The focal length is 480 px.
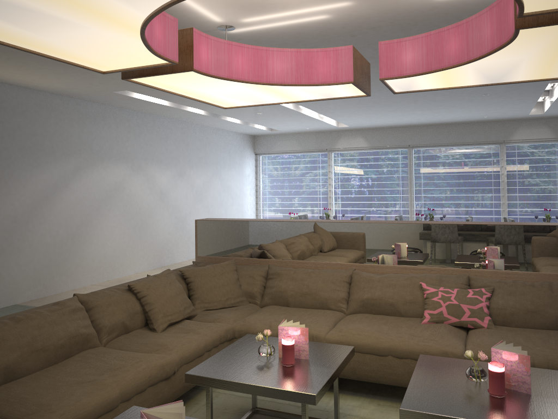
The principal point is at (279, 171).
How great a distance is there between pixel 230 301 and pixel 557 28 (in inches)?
106

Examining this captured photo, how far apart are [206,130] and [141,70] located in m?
6.80

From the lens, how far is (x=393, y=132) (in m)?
10.1

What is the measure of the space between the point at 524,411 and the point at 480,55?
5.09ft

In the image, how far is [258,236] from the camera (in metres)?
4.08

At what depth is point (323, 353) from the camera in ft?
8.32

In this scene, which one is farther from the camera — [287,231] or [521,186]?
[521,186]

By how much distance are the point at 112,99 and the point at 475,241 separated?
495 cm

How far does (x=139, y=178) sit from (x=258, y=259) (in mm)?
4032

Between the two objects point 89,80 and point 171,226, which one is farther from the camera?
point 171,226

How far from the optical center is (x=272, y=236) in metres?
4.03

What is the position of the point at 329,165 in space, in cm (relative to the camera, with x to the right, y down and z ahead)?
(112, -13, 1067)

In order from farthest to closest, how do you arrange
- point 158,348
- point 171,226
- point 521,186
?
point 521,186 > point 171,226 > point 158,348

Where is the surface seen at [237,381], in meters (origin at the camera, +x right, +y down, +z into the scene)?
(-0.19, 0.95, 2.19)

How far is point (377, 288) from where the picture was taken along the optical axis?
3342 mm

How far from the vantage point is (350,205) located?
10.5 metres

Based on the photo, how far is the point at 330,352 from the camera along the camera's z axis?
2.55 metres

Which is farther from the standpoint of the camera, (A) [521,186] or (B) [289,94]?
(A) [521,186]

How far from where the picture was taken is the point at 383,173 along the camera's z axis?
10.3 metres

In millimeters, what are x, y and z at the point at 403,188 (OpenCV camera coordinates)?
(2612, 355, 10107)

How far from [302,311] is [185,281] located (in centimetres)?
91

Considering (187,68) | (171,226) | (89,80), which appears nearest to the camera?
(187,68)

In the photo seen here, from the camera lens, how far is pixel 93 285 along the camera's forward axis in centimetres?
654
